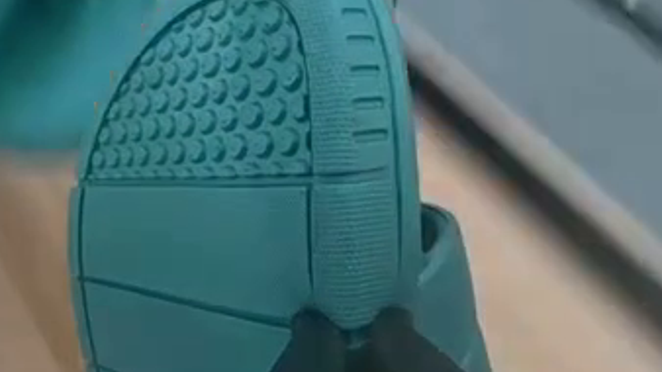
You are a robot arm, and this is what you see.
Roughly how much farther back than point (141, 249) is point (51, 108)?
4.1 in
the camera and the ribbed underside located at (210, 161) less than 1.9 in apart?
no
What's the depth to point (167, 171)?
5.1 in
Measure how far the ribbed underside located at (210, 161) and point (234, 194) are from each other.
0.4 in
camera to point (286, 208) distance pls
4.3 in
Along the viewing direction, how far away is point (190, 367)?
5.0 in
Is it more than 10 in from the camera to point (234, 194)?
no
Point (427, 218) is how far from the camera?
4.7 in
